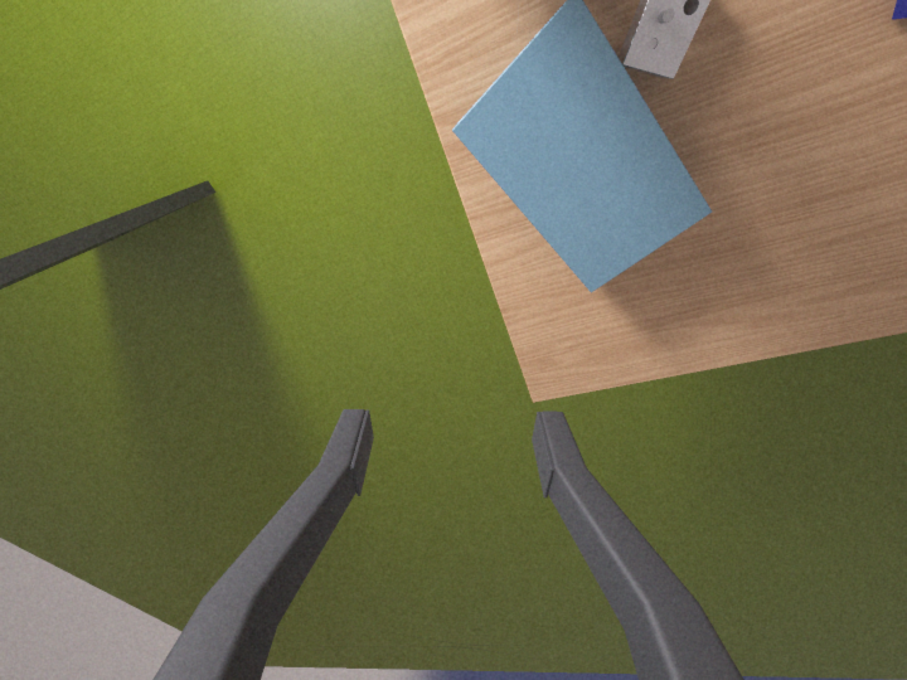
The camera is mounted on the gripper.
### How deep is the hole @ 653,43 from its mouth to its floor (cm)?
0.3

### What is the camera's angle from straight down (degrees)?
36

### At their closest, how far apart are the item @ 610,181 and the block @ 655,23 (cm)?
0.6

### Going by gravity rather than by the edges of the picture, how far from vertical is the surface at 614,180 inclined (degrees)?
90

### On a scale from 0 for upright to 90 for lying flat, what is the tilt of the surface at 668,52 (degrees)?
90

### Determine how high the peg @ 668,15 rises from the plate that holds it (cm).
1.2

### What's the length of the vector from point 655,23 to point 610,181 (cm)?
12.1

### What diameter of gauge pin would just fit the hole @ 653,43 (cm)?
0.8

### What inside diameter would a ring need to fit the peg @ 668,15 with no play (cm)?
0.9

